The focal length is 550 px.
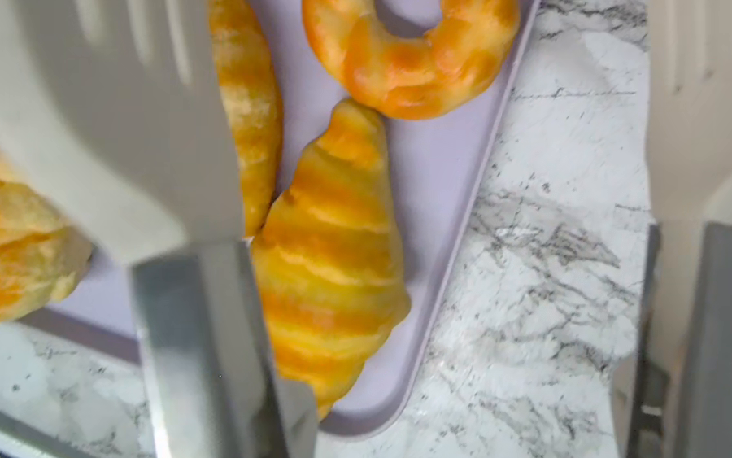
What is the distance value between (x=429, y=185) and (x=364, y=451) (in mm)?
142

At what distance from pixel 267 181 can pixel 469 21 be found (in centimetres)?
12.3

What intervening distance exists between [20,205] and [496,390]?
9.54 inches

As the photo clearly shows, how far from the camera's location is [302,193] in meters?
0.268

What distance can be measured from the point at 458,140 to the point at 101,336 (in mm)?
211

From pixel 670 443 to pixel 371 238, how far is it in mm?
206

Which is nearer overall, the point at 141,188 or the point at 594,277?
the point at 141,188

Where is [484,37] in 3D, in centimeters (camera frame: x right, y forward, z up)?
(5.5, 24.1, 8.3)

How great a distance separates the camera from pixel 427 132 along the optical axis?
0.920 ft

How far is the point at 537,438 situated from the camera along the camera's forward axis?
310 millimetres

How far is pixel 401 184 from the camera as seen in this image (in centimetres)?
29.0

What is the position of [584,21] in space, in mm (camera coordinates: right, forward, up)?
(111, 253, 99)

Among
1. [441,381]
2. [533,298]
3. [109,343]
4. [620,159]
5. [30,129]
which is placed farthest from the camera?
[109,343]

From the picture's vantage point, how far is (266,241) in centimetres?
27.8

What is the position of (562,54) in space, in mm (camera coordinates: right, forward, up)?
(100, 259, 84)

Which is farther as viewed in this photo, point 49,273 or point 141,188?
point 49,273

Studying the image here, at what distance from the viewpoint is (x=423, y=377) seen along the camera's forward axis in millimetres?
315

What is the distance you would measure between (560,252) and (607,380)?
0.071m

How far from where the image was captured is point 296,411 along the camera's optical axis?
10.2cm

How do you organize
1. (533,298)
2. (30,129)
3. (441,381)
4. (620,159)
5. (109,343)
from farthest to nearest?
(109,343)
(441,381)
(533,298)
(620,159)
(30,129)

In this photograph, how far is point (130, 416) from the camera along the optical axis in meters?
0.355

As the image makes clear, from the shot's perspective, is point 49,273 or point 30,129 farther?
point 49,273

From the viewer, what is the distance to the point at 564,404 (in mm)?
302
